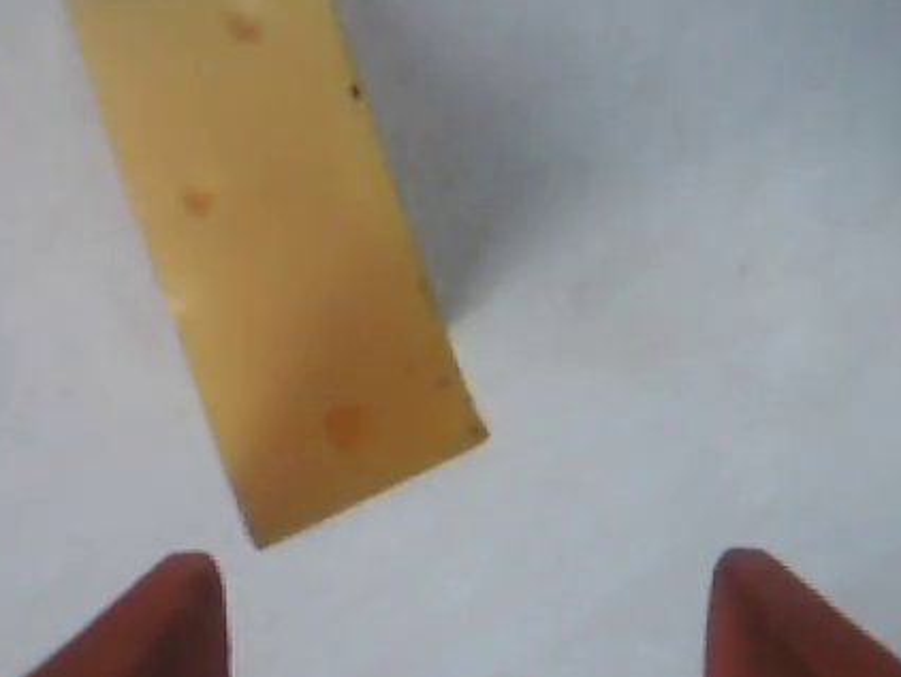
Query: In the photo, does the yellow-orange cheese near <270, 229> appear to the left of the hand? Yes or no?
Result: yes
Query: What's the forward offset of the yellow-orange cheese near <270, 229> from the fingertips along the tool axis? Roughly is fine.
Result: roughly 2 cm
